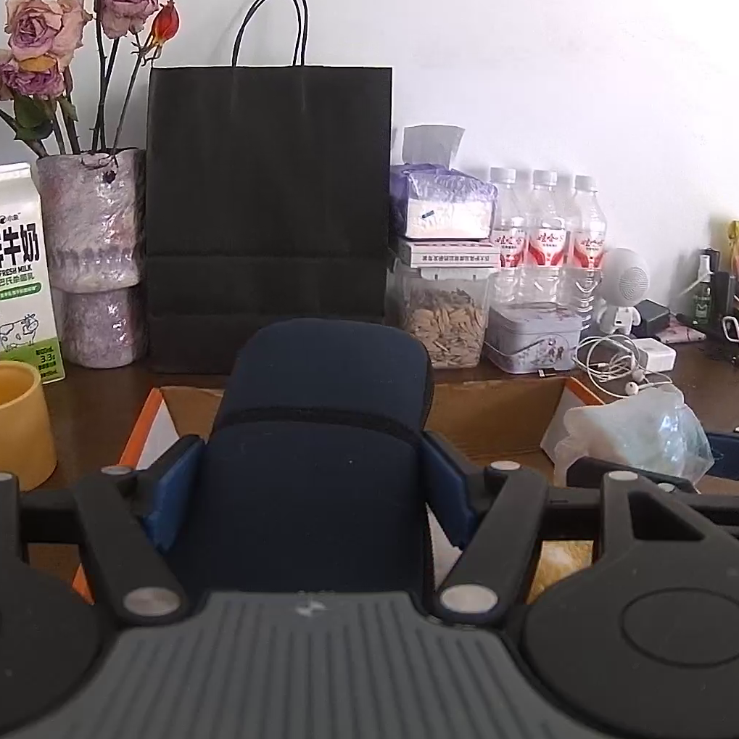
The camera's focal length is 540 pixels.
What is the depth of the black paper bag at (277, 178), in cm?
55.8
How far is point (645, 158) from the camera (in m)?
0.67
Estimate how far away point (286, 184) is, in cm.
54.5
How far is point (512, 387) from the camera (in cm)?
40.6
